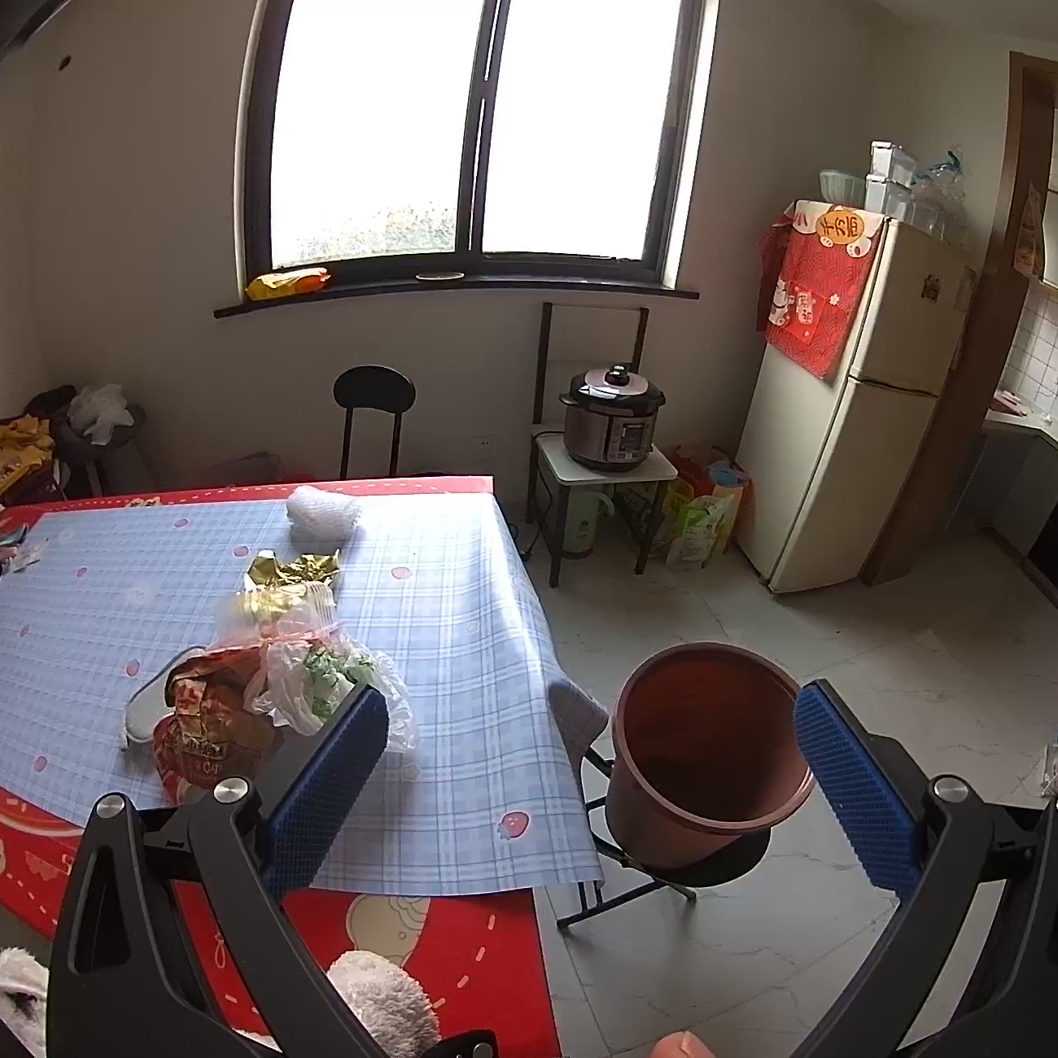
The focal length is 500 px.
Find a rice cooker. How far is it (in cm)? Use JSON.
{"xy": [613, 405], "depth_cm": 133.2}
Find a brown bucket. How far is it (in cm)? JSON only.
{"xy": [708, 769], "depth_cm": 68.8}
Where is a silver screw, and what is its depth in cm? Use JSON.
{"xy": [233, 788], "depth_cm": 6.3}
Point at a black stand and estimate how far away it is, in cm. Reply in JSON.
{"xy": [726, 865], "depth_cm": 62.5}
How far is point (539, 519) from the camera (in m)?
1.88
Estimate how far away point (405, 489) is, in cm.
78.1
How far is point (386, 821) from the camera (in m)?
0.37
